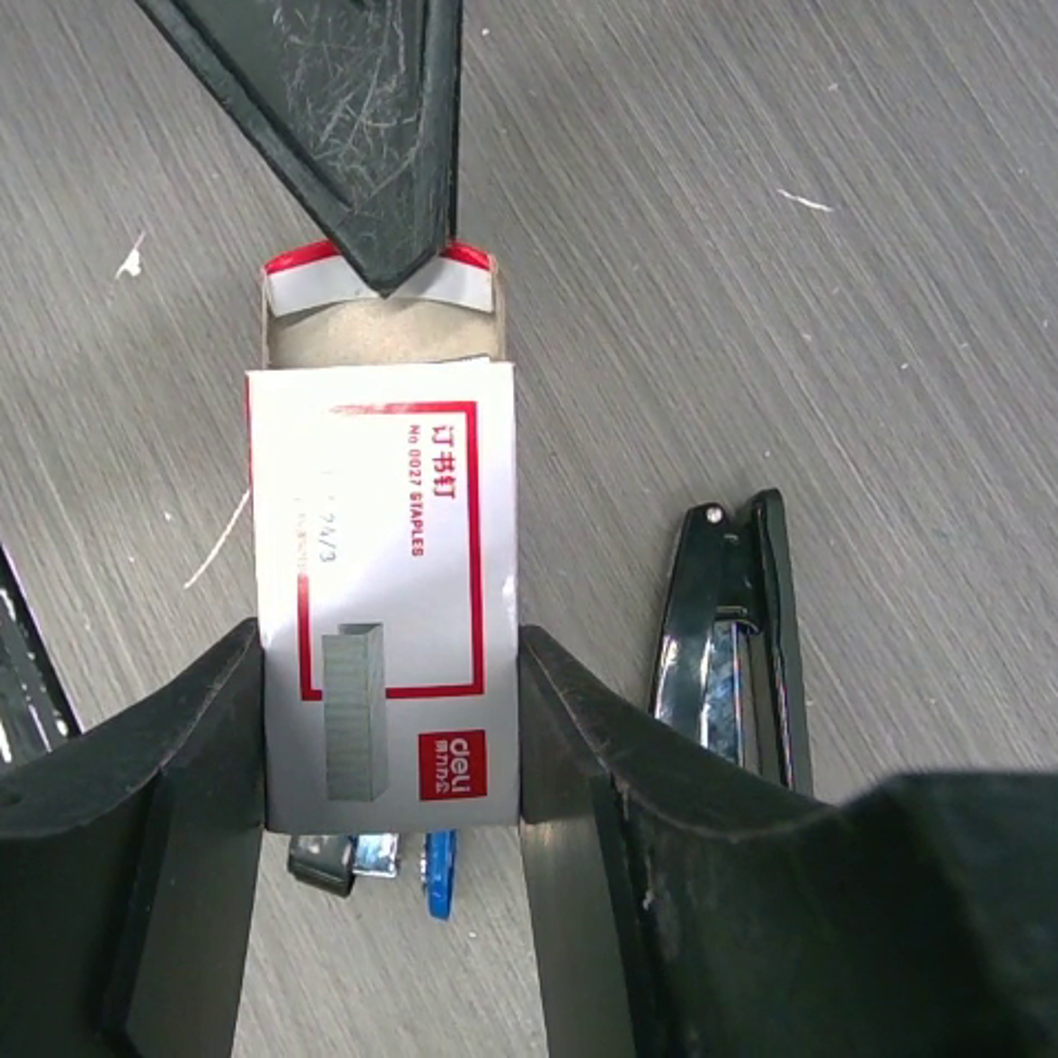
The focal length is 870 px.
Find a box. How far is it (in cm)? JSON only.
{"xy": [380, 395], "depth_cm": 12.4}
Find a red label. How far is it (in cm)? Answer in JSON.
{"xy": [452, 754], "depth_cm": 12.5}
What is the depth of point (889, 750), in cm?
34.2
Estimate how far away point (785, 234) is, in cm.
37.0
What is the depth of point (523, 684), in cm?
12.8
